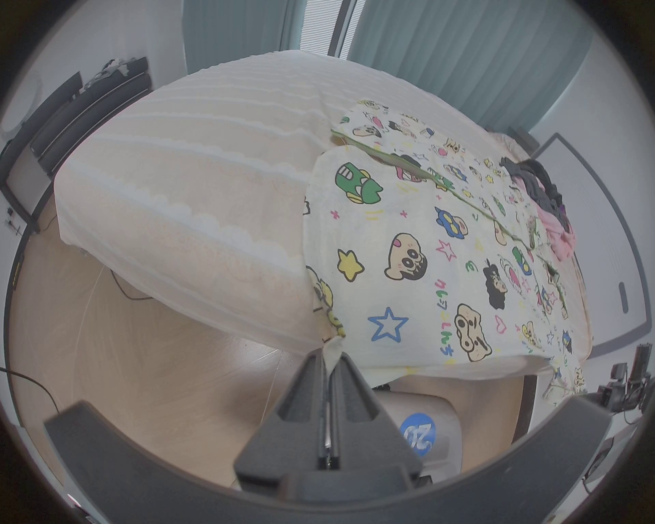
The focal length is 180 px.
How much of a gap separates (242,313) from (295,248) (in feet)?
0.24

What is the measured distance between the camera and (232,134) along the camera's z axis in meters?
0.17

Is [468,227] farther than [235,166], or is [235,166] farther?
[468,227]

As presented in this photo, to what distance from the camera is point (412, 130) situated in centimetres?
28.4

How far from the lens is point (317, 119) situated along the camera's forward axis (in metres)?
0.22

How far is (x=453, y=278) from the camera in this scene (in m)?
0.14

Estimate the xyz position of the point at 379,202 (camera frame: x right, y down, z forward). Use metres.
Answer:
(0.049, -0.055, 0.155)

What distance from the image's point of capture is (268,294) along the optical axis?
0.12 m

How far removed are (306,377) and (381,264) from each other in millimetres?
91

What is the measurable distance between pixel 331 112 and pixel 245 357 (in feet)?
1.99

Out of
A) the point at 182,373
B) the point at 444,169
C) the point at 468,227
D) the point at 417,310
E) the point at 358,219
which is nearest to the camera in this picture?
the point at 417,310

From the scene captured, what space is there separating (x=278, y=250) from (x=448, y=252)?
5.95 inches

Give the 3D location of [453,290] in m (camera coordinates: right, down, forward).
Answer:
(0.108, 0.024, 0.131)

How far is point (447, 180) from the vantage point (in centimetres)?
21.0

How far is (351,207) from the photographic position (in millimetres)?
145

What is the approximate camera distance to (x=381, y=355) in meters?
0.11

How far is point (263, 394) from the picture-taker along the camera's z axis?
1.330ft

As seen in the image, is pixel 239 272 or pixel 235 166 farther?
pixel 235 166

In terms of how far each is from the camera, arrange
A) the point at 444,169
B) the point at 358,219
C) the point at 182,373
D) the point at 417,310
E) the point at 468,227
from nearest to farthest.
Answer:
the point at 417,310 → the point at 358,219 → the point at 468,227 → the point at 444,169 → the point at 182,373

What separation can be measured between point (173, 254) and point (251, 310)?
8.1 cm

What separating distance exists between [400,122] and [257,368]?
697mm

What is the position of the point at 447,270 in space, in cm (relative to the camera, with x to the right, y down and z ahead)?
(10.6, 0.7, 13.8)

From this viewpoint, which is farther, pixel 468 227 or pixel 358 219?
pixel 468 227
